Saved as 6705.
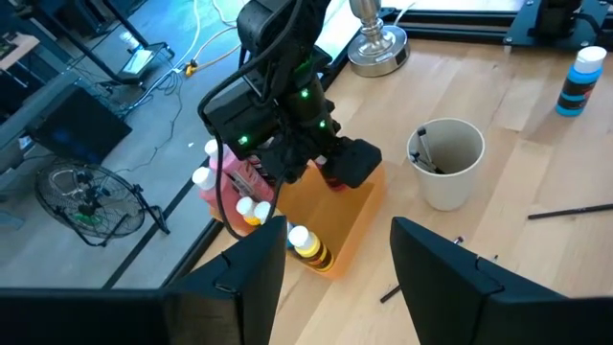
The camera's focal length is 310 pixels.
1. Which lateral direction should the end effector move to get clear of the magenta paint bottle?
right
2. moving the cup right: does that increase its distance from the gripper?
yes
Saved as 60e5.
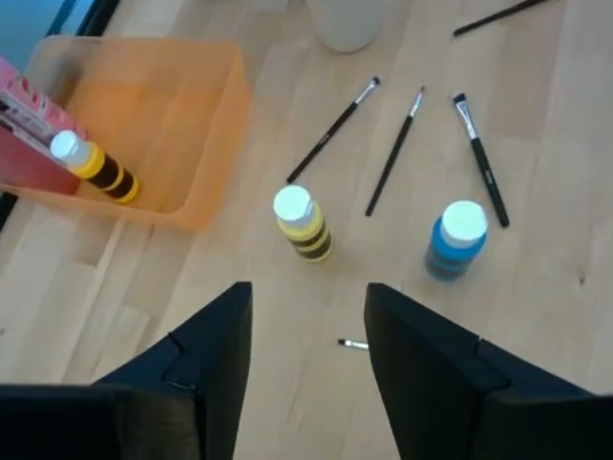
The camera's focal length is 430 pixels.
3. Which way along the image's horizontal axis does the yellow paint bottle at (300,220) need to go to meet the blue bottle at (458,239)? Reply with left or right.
right
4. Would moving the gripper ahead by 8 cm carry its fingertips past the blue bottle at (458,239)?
no
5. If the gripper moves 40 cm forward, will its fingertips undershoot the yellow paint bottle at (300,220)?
no
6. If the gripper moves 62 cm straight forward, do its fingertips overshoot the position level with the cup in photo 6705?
yes
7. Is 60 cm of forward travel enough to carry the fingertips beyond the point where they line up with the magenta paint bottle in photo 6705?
yes
